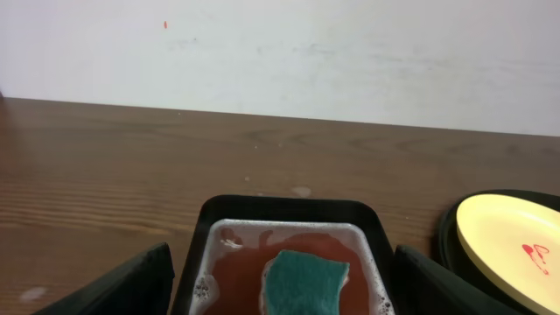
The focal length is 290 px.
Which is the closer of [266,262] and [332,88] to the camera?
[266,262]

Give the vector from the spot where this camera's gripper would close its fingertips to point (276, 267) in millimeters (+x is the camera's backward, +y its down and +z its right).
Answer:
(-160, 65, -4)

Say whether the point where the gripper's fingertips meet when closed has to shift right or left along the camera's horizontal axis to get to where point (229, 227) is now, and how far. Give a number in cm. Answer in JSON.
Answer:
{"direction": "left", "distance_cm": 5.8}

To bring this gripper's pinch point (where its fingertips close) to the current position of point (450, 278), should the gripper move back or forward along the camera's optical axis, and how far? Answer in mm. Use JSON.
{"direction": "back", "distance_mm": 27}

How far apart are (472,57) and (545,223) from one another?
362mm

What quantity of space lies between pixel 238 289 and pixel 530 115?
74.7 centimetres

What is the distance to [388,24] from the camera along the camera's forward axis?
0.539m

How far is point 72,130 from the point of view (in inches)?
19.29

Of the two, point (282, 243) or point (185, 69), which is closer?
point (282, 243)

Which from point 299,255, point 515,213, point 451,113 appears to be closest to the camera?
point 299,255

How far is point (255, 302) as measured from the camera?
24.5 centimetres

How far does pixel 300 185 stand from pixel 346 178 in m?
0.078

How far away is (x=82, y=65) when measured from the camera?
22.40 inches

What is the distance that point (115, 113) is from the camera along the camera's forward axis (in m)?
0.565

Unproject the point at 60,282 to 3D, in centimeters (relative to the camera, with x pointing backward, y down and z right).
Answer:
(-25.2, 11.1, -19.9)

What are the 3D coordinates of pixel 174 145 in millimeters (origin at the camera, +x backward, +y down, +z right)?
(-476, -21, -181)

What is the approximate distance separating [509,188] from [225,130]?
1.617 ft

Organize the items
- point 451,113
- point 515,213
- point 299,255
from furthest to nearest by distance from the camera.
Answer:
point 451,113
point 515,213
point 299,255

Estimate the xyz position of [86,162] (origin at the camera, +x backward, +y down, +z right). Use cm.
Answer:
(-41.4, 0.6, -28.8)

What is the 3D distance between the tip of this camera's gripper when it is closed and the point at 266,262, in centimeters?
19.8

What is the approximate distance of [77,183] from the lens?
0.372m

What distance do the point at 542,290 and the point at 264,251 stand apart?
27.9 centimetres

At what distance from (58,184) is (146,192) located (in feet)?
0.384

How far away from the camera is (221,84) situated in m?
0.591

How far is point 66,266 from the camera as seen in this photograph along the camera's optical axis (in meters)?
0.266

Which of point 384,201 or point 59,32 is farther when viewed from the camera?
point 59,32

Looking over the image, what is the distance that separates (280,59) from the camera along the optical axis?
567 millimetres
